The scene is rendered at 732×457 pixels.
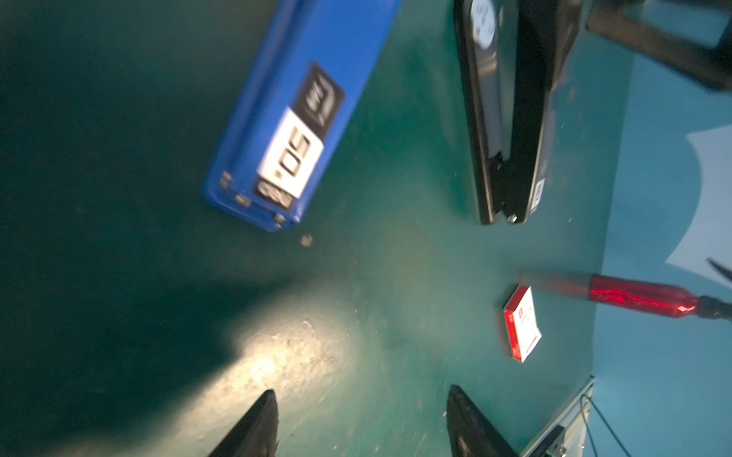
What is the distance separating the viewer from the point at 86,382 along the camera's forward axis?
0.267 feet

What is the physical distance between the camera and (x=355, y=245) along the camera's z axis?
0.453 ft

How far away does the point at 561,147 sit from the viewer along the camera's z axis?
0.968ft

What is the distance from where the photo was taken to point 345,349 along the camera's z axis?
142 mm

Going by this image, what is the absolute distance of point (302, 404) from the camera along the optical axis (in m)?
0.130

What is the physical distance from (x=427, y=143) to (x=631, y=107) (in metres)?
0.555

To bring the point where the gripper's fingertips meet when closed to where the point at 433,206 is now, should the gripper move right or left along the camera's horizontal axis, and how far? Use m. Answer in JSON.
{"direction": "right", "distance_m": 0.050}

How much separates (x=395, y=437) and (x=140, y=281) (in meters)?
0.171

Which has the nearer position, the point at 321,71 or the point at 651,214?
the point at 321,71

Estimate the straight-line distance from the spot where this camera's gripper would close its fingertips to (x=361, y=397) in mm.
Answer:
67

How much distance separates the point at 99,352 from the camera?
0.270 feet

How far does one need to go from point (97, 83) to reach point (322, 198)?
0.079m

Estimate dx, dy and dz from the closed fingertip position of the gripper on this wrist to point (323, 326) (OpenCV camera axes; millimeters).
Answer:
(-18, -14, 38)

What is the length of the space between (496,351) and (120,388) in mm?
280

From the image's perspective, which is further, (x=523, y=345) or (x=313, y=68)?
(x=523, y=345)

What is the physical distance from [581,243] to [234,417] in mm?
485

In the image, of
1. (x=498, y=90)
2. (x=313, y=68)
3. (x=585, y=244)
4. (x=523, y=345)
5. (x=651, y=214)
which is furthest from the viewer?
(x=651, y=214)

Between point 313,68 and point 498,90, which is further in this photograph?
point 498,90

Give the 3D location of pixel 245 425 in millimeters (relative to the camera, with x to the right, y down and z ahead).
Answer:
(-33, 47, 74)

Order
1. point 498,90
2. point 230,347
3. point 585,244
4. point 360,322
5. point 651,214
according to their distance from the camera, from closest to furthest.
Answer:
point 230,347, point 360,322, point 498,90, point 585,244, point 651,214

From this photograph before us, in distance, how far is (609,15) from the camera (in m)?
0.133

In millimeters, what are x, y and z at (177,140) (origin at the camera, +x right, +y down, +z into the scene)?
(-63, -35, 88)

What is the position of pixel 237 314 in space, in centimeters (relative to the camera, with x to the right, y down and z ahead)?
(-5.1, 2.5, 10.6)

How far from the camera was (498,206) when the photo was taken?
0.668 ft

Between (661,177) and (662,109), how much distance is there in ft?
0.349

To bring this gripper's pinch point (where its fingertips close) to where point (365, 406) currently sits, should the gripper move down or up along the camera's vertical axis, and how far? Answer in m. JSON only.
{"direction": "down", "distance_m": 0.038}

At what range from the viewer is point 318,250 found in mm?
125
